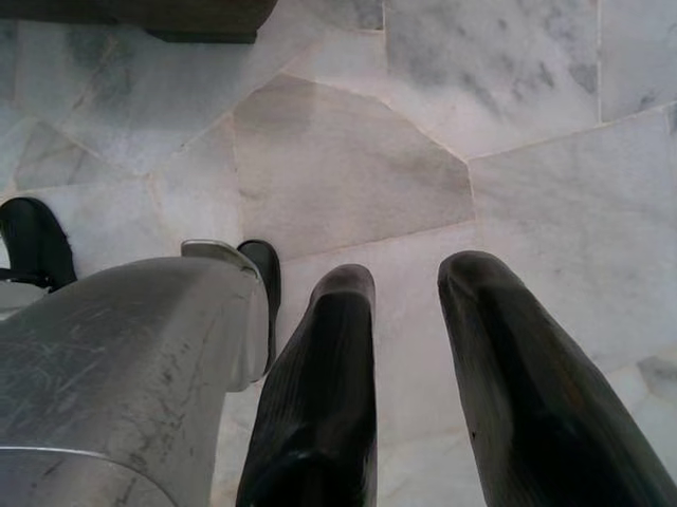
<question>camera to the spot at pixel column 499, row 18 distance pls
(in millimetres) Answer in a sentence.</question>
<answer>From the lens, the spot at pixel column 499, row 18 is about 615 millimetres away.</answer>
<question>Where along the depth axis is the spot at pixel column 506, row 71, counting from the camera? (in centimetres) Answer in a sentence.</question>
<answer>The spot at pixel column 506, row 71 is at a depth of 62.6 centimetres.</answer>
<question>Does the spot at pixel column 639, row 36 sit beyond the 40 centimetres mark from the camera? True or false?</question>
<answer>true</answer>
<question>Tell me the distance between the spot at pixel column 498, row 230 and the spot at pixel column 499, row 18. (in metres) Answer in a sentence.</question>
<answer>Between the spot at pixel column 498, row 230 and the spot at pixel column 499, row 18, the distance is 0.309 metres.</answer>
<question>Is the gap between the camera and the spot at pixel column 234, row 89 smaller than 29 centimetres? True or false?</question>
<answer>false</answer>
